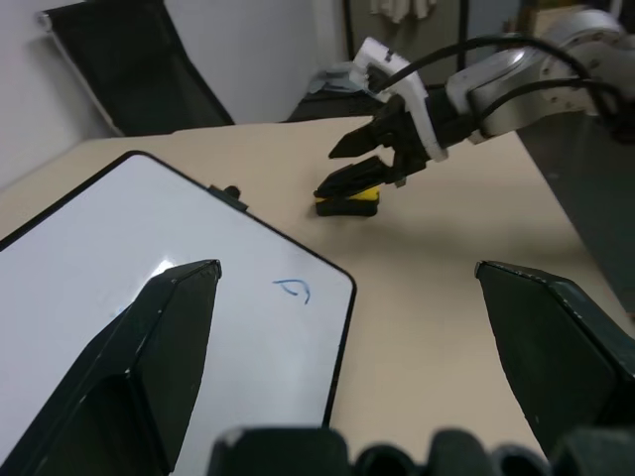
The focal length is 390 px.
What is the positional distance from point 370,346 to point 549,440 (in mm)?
220

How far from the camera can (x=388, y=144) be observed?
0.345 m

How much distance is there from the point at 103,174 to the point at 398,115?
22.9cm

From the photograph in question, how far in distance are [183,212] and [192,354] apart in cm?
21.3

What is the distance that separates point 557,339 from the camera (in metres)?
0.070

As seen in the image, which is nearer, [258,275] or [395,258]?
[258,275]

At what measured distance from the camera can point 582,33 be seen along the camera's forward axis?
250 mm

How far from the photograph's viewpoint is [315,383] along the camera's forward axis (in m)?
0.235

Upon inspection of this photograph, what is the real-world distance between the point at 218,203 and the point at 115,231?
7.6 centimetres

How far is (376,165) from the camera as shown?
362 millimetres

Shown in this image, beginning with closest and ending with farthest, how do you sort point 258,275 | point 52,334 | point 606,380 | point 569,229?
point 606,380 → point 52,334 → point 258,275 → point 569,229

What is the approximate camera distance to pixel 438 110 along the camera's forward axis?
0.306 metres

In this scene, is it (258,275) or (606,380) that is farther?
(258,275)

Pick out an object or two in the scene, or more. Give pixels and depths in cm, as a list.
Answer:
- eraser [348,201]: 40.9 cm

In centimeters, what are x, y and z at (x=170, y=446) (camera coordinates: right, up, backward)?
(-2.6, -3.6, -6.8)

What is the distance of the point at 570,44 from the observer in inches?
10.06

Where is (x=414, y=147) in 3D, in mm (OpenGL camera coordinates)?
(78, 77, -328)

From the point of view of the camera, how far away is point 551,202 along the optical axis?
0.394m
